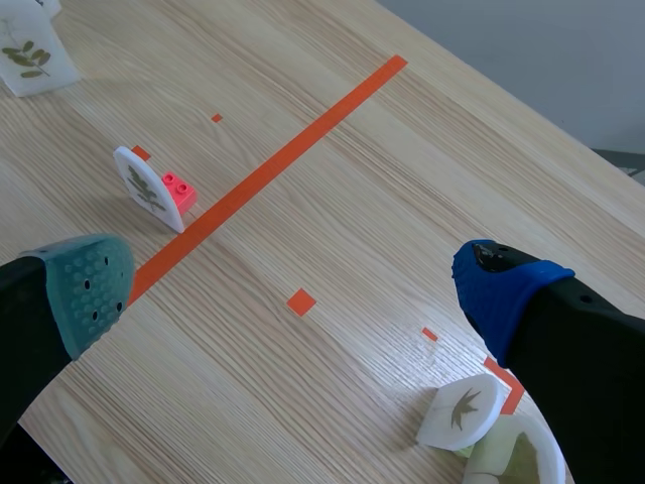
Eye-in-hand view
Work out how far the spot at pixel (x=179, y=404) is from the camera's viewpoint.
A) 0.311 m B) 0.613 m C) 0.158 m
A
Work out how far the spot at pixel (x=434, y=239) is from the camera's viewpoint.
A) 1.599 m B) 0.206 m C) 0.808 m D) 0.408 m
D
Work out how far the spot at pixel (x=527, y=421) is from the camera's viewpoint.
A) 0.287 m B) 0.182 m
A
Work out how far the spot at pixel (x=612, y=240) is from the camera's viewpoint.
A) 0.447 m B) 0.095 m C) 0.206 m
A
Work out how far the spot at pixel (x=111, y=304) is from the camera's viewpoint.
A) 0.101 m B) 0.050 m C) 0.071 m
A
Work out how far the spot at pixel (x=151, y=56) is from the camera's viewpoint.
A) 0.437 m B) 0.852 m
A
